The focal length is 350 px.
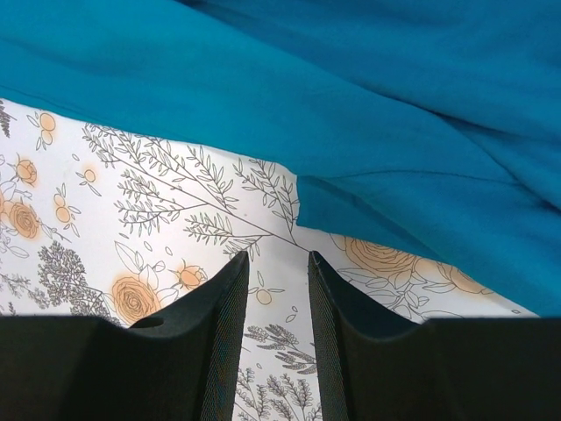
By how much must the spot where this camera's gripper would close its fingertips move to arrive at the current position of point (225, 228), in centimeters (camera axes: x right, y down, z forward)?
(-2.9, -1.1, 4.0)

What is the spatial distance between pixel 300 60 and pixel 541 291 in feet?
0.39

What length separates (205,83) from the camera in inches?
5.96

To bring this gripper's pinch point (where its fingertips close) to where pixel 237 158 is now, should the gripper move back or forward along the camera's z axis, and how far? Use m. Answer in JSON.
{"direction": "forward", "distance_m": 0.025}

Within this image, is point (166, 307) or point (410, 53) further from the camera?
point (410, 53)

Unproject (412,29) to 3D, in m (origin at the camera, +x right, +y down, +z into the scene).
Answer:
(0.048, -0.068, 0.126)

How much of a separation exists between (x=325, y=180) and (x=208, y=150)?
0.226ft

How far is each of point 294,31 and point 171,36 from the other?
1.99 inches

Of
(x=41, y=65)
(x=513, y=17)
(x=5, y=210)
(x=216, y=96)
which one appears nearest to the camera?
(x=513, y=17)

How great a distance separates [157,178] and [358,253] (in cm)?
11.8

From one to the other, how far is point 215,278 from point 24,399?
8.0 cm

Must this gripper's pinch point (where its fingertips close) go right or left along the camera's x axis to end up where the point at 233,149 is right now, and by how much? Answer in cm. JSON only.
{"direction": "left", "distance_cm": 2.1}

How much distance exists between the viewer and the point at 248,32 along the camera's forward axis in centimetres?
14.8

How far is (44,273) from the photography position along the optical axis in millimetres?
257

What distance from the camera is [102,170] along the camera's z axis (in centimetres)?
20.8

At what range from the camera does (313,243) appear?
173 mm

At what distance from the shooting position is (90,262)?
0.23 m

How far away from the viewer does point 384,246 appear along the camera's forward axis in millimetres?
161

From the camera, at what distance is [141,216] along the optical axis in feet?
0.68

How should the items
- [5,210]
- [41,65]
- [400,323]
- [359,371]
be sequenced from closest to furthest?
[359,371], [400,323], [41,65], [5,210]

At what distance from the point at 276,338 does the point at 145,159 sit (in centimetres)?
12.7

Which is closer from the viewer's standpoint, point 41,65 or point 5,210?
point 41,65

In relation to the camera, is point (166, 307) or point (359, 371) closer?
point (359, 371)

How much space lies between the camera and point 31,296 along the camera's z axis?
10.64 inches

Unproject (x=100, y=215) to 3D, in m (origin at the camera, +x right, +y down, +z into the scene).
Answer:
(-0.116, 0.001, 0.219)

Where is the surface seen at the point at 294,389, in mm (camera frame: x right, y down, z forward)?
(8, 105, 204)

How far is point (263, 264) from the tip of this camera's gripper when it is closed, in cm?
4.0
